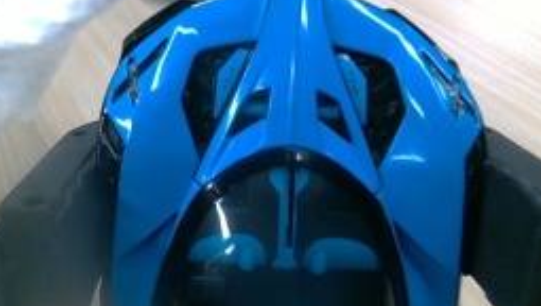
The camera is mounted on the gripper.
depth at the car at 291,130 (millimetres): 69
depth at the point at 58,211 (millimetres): 64
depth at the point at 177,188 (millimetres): 71
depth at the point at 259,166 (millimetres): 70
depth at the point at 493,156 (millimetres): 82
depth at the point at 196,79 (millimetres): 72
